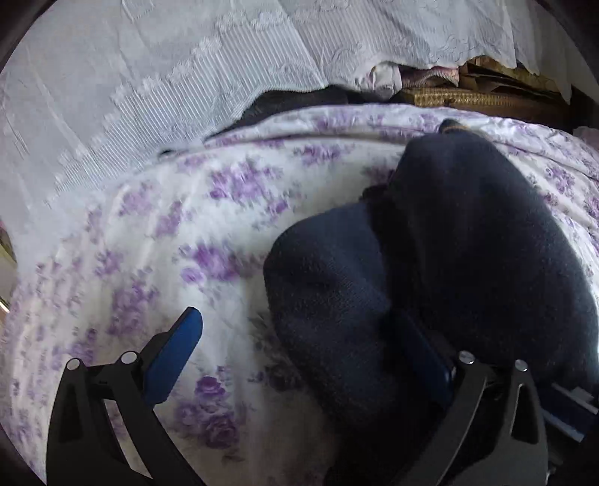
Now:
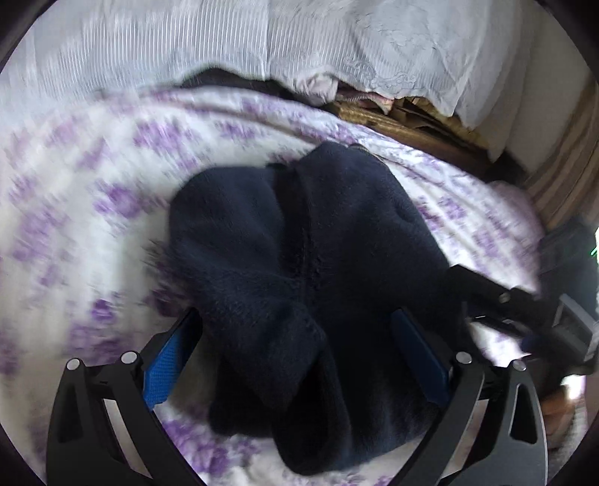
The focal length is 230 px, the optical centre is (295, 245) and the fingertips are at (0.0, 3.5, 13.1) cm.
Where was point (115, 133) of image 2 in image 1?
[188, 191]
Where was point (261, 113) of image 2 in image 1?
[337, 126]
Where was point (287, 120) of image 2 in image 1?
[367, 125]
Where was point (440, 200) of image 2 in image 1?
[547, 173]
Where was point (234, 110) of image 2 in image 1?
[307, 131]
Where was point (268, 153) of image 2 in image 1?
[360, 170]
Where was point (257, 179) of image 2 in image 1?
[353, 221]
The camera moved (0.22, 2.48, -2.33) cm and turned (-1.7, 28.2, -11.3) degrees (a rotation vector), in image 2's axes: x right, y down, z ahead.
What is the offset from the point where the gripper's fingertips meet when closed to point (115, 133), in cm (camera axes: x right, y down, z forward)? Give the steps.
Match in image 1: (188, 191)
Lens distortion: too large to triangulate
Depth ≈ 16.5 cm
Right of the camera ≈ -19.2 cm
Down from the camera ≈ -11.9 cm
From the fingertips = (right, down, depth) − fingertips = (-19.2, -11.9, 16.5) − (0.0, 3.5, 13.1) = (-19.2, -15.4, 3.4) cm
Between the fingers? no
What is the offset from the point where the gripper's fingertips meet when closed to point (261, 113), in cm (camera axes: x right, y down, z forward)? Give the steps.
Match in image 1: (337, 126)
Lens distortion: too large to triangulate
Depth ≈ 24.7 cm
Right of the camera ≈ -4.3 cm
Down from the camera ≈ -16.2 cm
From the fingertips = (right, down, depth) − fingertips = (-4.3, -16.2, 24.7) − (0.0, 3.5, 13.1) = (-4.3, -19.7, 11.6) cm
Between the fingers? no
